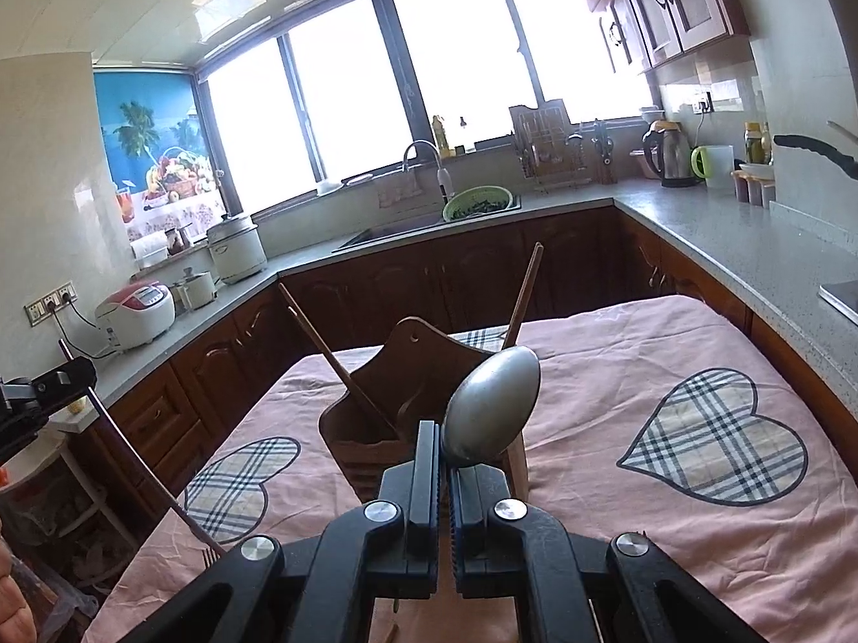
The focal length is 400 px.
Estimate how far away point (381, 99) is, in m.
1.950
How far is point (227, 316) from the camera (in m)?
1.346
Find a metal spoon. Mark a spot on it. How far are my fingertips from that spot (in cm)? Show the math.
Where the fingertips would meet: pixel (440, 438), depth ≈ 12.9 cm
Metal spoon: pixel (491, 406), depth ≈ 9.6 cm
Ahead = object depth − fingertip depth = 9.6 − 12.9 = -3.3 cm
Right of the fingertips ≈ 1.2 cm
Down from the fingertips ≈ -1.7 cm
Total distance = √(ahead² + right² + down²) = √((-3.3)² + 1.2² + (-1.7)²) = 3.9 cm
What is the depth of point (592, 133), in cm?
153.2
